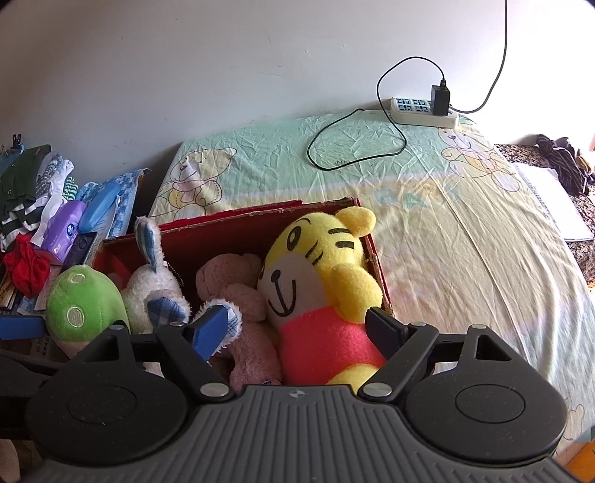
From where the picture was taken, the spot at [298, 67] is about 553 mm away.
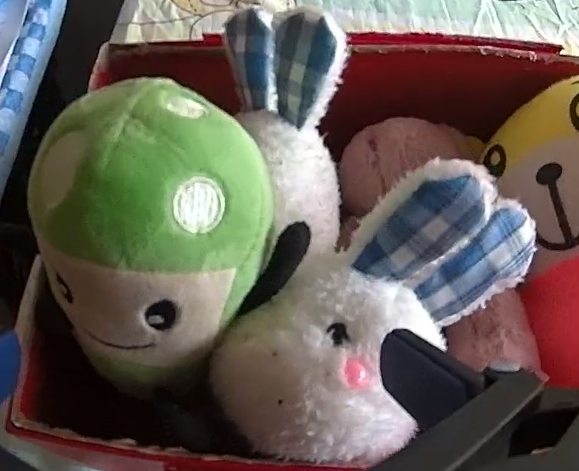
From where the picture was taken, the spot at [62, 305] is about 175 mm away.
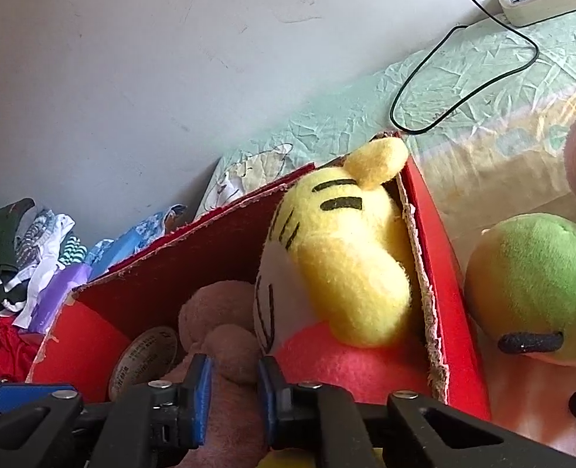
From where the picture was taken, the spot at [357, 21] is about 608 mm away.
